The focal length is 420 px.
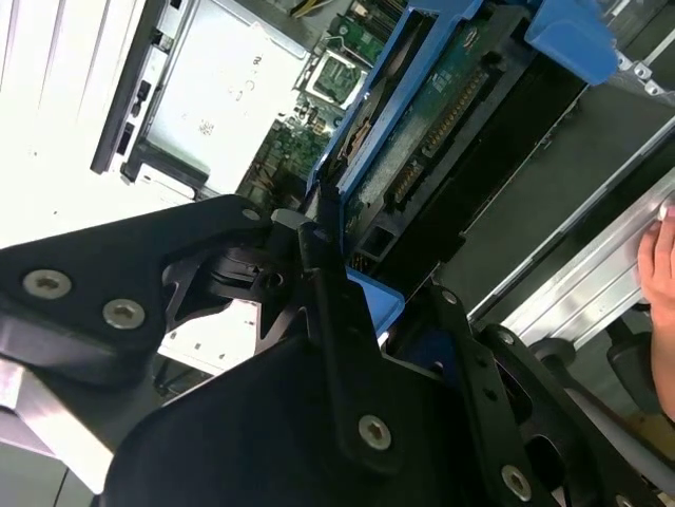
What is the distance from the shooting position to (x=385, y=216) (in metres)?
0.12

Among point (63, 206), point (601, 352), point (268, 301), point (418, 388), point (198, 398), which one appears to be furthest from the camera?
point (601, 352)

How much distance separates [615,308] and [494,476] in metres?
0.64

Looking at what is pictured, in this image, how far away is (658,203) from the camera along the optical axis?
50.0 centimetres

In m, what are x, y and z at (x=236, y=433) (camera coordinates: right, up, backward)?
(-0.015, -0.027, -0.062)

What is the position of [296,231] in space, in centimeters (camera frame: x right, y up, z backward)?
(-1.1, 0.5, -11.7)

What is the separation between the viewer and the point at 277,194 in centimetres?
39.1

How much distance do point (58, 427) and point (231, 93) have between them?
269mm

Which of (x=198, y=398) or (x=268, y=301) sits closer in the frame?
(x=198, y=398)

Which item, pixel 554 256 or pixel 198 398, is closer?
pixel 198 398

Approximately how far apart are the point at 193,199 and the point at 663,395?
781mm

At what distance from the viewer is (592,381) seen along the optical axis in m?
1.84

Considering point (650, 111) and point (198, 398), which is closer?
point (198, 398)

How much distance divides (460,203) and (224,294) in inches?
2.64

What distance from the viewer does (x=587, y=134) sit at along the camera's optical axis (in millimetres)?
373

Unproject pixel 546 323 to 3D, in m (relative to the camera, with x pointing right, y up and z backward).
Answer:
(0.307, -0.105, -0.605)

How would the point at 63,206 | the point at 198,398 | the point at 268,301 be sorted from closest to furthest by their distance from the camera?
the point at 198,398 < the point at 268,301 < the point at 63,206

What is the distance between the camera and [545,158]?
419 mm

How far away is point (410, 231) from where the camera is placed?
0.12 metres

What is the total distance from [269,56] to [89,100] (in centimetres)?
28.8

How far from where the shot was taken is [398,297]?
0.12 m

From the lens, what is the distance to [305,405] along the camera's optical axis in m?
0.07

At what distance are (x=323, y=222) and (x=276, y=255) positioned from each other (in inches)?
0.89
